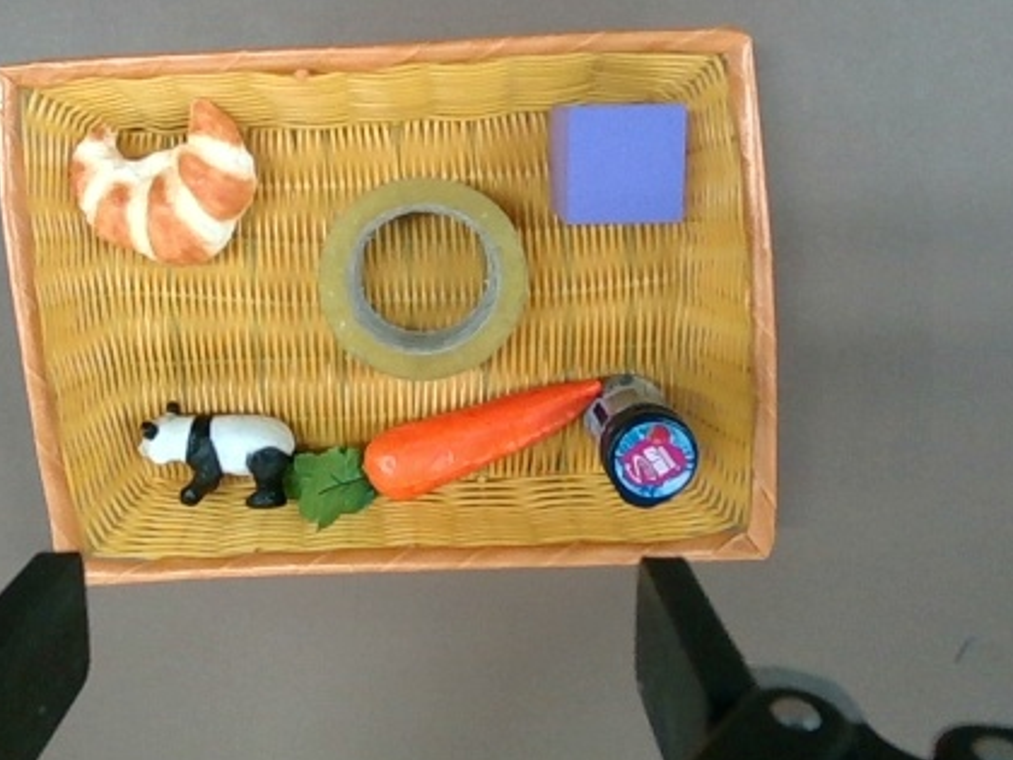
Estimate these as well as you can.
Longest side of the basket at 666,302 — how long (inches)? 15.6 in.
